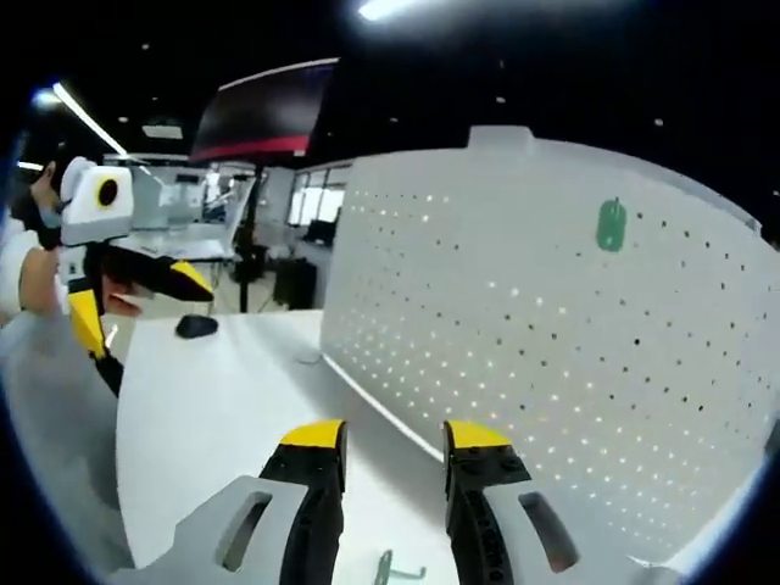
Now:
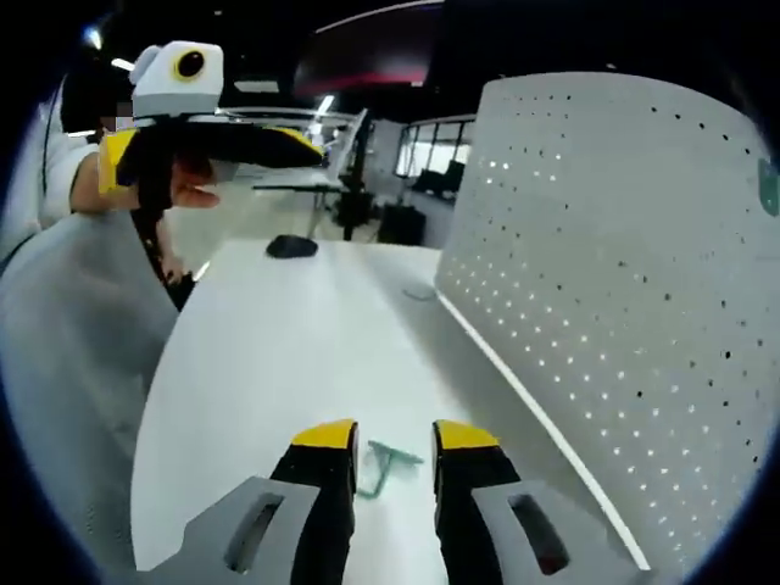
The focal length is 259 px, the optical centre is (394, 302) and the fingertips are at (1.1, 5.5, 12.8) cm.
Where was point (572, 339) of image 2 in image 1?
[452, 376]
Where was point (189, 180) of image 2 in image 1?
[116, 290]
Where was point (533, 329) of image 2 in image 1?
[416, 373]
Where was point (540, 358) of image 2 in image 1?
[430, 396]
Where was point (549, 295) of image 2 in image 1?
[425, 341]
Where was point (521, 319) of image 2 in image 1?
[403, 367]
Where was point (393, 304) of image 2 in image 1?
[288, 372]
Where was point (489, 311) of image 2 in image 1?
[374, 364]
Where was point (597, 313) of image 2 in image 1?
[472, 350]
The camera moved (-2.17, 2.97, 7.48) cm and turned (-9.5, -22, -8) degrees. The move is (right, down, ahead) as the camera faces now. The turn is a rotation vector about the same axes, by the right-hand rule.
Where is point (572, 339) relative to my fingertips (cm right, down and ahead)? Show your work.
In image 1: (452, 376)
Lens distortion: too large to triangulate
Depth by eye ≈ 20.2 cm
Right of the camera ≈ 16.9 cm
Down from the camera ≈ 3.5 cm
From the fingertips = (right, down, depth) - fingertips = (16.9, 3.5, 20.2) - (1.1, 5.5, 12.8) = (15.8, -2.0, 7.4) cm
Between the fingers? no
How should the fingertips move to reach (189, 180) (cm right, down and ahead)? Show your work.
In image 1: (116, 290)
Lens distortion: too large to triangulate
Depth by eye ≈ 14.9 cm
Right of the camera ≈ -17.4 cm
Down from the camera ≈ -10.3 cm
From the fingertips = (right, down, depth) - fingertips = (-17.4, -10.3, 14.9) - (1.1, 5.5, 12.8) = (-18.5, -15.8, 2.1) cm
Between the fingers? no
